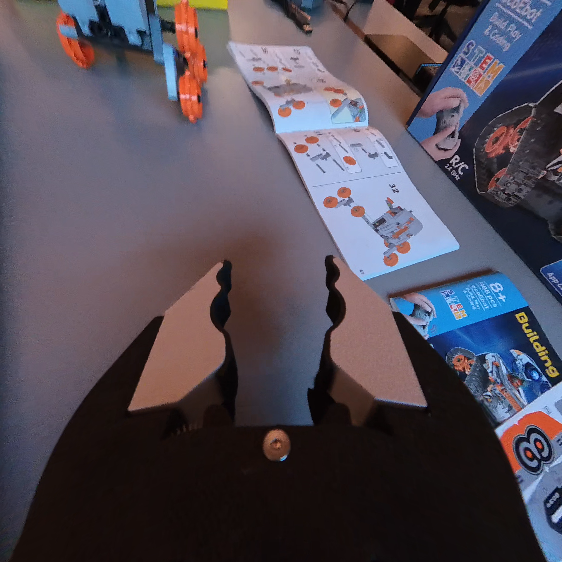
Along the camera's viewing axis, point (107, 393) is 64 millimetres out.
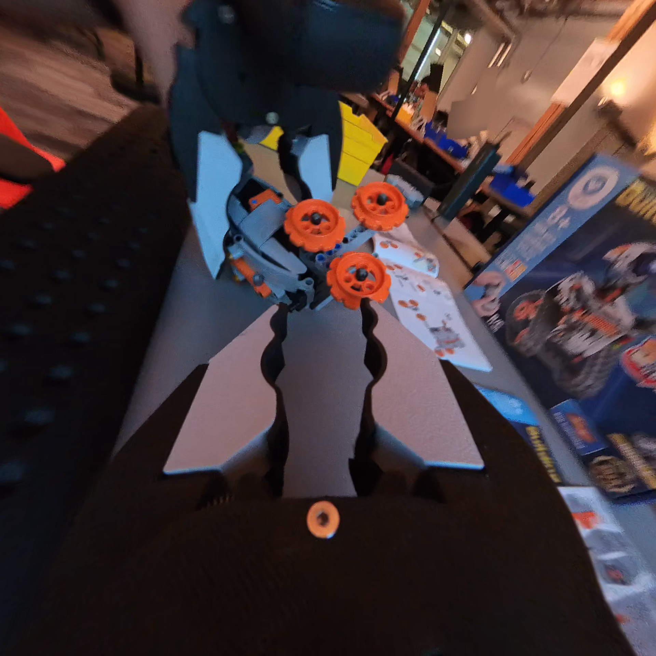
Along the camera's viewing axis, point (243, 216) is 211 millimetres out.
